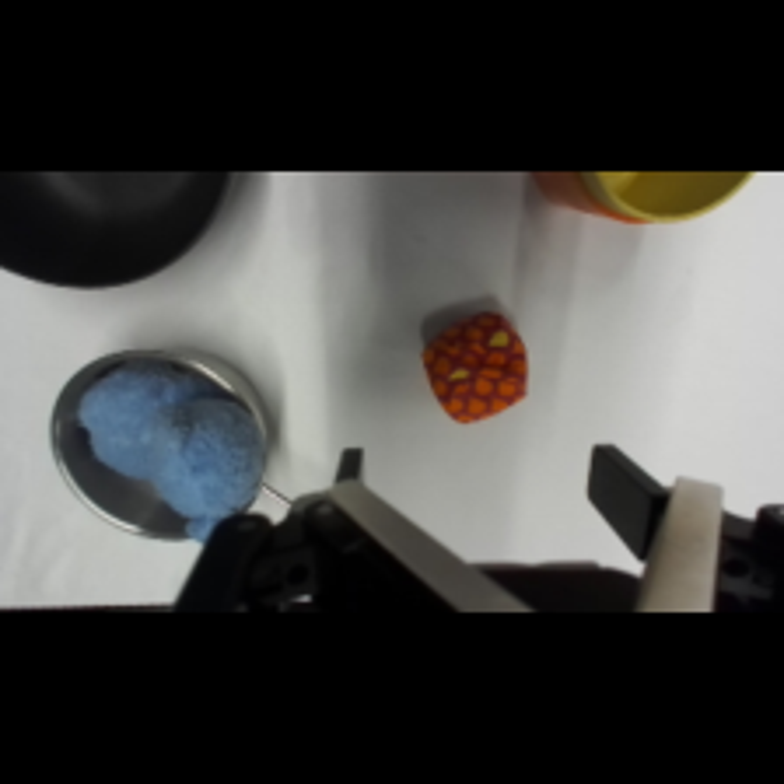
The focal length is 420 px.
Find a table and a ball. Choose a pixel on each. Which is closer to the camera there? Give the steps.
Table: pixel (369, 316), depth ≈ 28.9 cm
Ball: pixel (474, 365), depth ≈ 24.6 cm
Depths: 24.6 < 28.9
Closer to the camera: ball
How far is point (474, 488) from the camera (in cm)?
33.5
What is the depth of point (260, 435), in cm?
25.1
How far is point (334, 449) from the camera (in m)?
0.32
